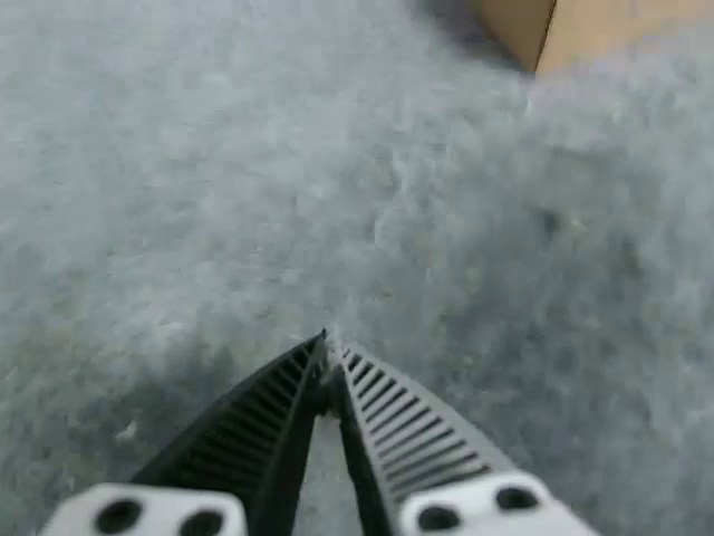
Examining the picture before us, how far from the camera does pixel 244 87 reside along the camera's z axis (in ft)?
0.869

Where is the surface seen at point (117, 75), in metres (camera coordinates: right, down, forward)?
(-0.133, -0.108, 0.282)

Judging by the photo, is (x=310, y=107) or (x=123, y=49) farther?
(x=123, y=49)

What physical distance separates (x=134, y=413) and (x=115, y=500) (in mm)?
135

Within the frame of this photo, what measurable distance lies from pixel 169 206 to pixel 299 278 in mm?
77

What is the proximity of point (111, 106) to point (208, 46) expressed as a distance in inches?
2.45

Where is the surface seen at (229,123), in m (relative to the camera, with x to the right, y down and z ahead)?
(-0.065, -0.074, 0.256)

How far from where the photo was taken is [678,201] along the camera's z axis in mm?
203

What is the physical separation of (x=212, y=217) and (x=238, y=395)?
14.1 cm

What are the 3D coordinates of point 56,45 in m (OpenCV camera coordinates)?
(-0.180, -0.134, 0.301)

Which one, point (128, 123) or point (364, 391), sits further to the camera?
point (128, 123)

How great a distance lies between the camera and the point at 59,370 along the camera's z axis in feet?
0.688

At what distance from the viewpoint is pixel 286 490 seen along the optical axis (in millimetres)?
94

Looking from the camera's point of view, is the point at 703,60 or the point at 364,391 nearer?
the point at 364,391

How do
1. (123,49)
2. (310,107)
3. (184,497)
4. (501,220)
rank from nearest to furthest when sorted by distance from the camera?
(184,497) → (501,220) → (310,107) → (123,49)

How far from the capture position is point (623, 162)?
215 mm

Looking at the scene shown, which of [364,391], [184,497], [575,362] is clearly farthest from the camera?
[575,362]

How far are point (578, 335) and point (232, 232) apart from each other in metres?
0.149

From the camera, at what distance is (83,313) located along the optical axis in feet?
0.721

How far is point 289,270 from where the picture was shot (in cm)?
21.5

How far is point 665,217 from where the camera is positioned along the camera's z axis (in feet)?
0.659

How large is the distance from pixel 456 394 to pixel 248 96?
0.182m

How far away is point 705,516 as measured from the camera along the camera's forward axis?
0.515ft
